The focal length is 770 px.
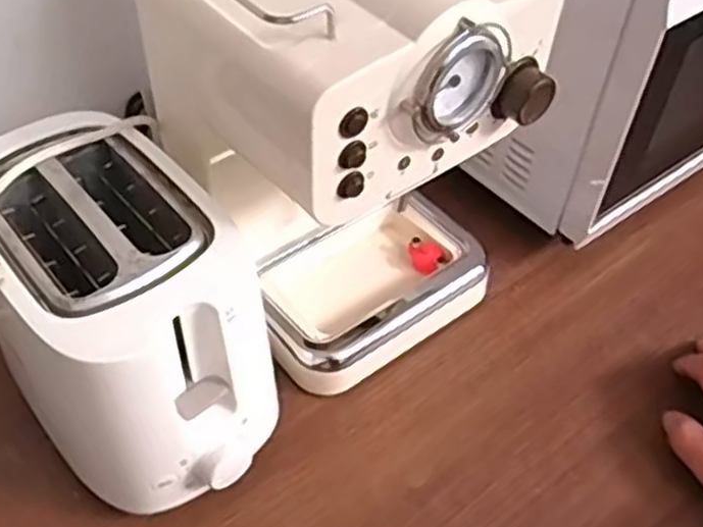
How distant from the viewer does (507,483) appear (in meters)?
0.555

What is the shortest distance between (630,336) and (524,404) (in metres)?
0.122

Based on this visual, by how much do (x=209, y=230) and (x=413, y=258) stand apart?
9.38 inches

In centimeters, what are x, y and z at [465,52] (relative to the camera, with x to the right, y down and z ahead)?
(6.4, -11.9, 43.3)

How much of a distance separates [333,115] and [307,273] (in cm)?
30.7

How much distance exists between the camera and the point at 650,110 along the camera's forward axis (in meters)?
0.576

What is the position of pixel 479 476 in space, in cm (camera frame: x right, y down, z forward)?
(8.9, 15.1, 55.7)

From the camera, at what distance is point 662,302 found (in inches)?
26.74

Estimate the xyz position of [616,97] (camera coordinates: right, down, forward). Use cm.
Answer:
(19.3, -12.2, 57.2)

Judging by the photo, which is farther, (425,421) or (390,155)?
(425,421)

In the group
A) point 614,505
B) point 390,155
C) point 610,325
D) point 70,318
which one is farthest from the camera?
point 610,325

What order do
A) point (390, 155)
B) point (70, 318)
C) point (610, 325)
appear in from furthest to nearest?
point (610, 325) → point (390, 155) → point (70, 318)

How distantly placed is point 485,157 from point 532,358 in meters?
0.188

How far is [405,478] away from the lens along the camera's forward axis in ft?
1.816

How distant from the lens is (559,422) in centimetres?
59.1

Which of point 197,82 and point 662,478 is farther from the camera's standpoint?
point 662,478

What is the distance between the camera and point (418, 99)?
42.3 cm

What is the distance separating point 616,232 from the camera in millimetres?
721

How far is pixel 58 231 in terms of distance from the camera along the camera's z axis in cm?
49.9

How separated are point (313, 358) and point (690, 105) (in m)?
0.503

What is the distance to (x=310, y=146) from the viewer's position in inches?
16.01

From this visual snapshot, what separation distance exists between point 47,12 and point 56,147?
0.549 ft

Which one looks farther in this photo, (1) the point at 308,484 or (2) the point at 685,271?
(2) the point at 685,271
